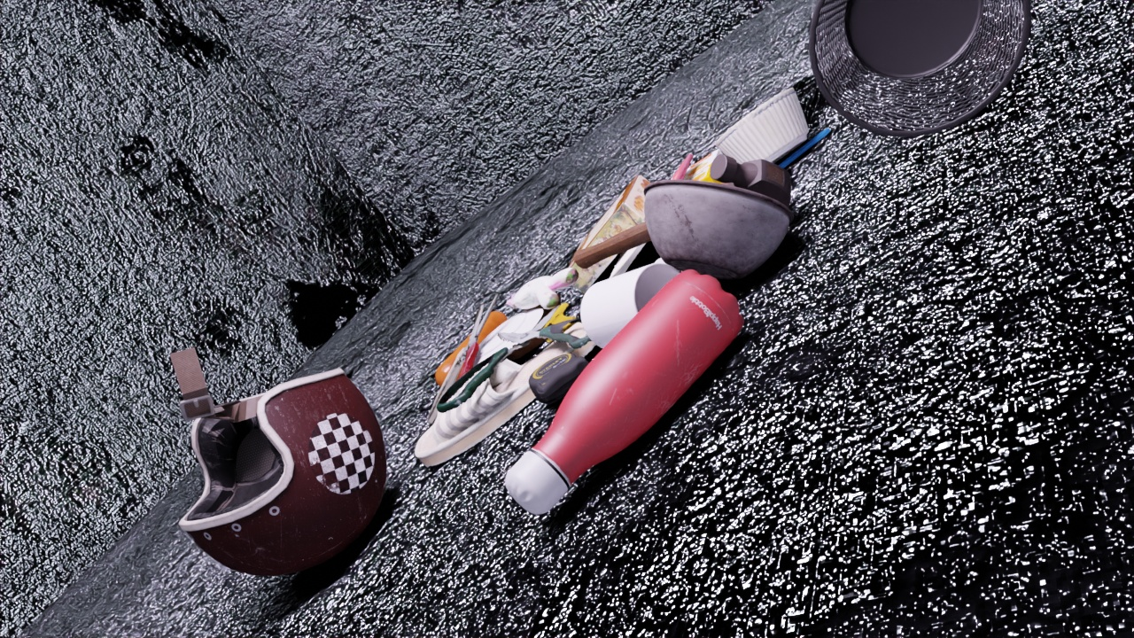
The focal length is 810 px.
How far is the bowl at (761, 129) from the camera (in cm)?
102.2
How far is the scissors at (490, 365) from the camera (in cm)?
90.6
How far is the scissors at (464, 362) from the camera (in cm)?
109.6
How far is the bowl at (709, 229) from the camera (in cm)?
78.5
